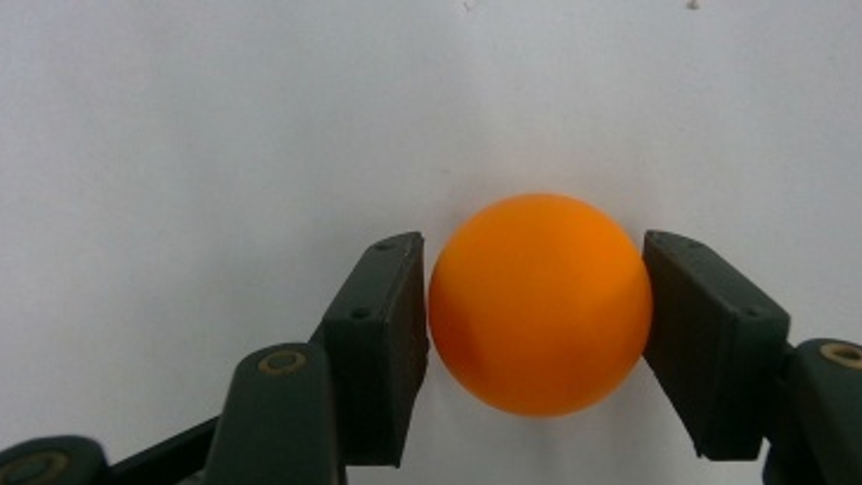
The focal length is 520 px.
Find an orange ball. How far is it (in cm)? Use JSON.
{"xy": [541, 285], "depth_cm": 7.9}
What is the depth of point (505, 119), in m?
0.109
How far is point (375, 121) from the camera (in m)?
0.109
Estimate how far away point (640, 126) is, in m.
0.109
